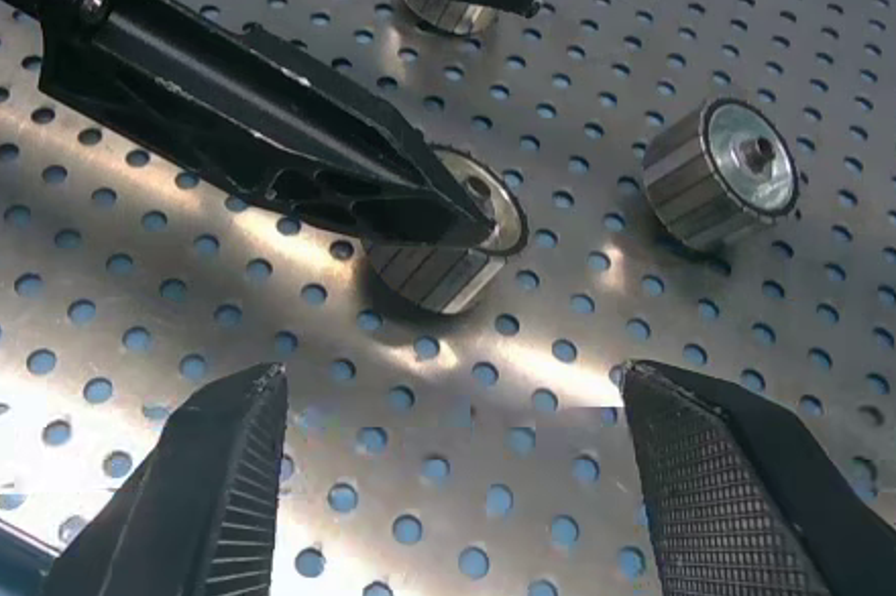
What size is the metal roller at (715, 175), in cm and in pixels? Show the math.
Physical span ≈ 4.5 cm
Edge pixels: (654, 206), (785, 141)
Span in pixels = sqrt((785 - 654)^2 + (206 - 141)^2) = 146 px
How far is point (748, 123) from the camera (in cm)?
23.4
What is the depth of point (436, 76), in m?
0.265
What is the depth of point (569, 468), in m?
0.200
